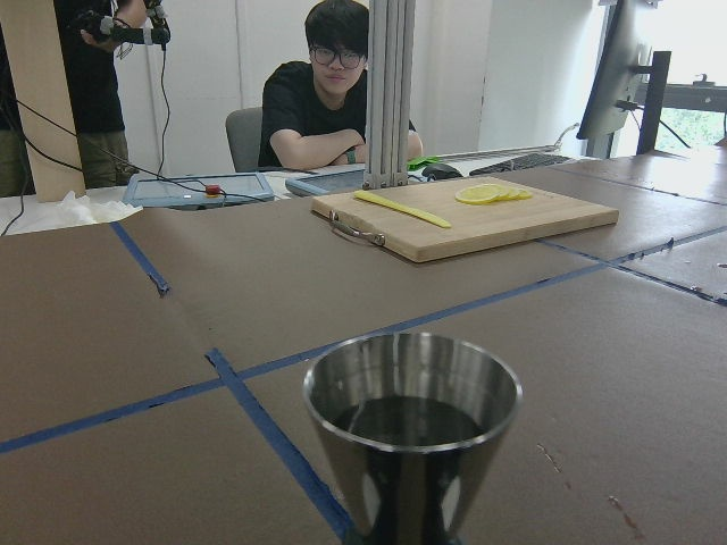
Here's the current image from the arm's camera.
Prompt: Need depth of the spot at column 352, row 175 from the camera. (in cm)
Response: 128.5

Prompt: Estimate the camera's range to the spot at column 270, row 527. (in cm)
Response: 23.0

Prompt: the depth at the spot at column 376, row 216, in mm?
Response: 625

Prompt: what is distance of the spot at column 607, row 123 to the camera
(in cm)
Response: 131.8

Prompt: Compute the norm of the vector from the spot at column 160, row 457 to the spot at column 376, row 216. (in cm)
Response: 40.9

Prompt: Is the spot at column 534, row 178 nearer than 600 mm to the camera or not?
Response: no

